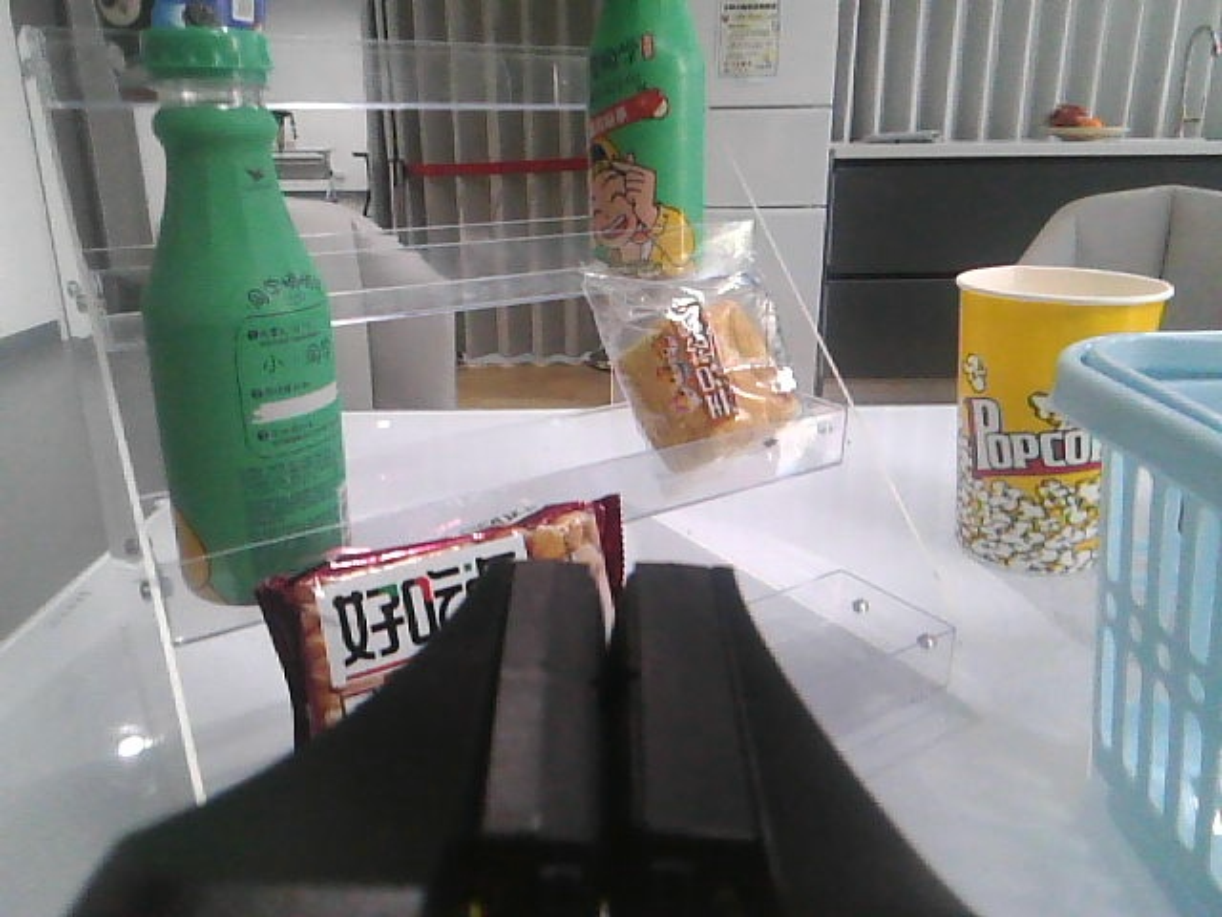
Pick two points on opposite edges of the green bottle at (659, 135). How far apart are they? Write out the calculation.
Real span ≈ 6.4 cm
Edges: (587, 135), (705, 135)
Span in the image = 705 − 587 = 118 px
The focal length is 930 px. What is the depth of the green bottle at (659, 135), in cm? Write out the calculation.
Distance = focal length × real span ÷ span in the image = 930 × 6.4 ÷ 118 = 50.4 cm
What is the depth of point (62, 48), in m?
0.406
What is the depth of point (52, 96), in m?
0.405
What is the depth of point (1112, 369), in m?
0.339
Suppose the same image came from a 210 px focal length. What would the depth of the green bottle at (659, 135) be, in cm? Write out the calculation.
Distance = focal length × real span ÷ span in the image = 210 × 6.4 ÷ 118 = 11.4 cm
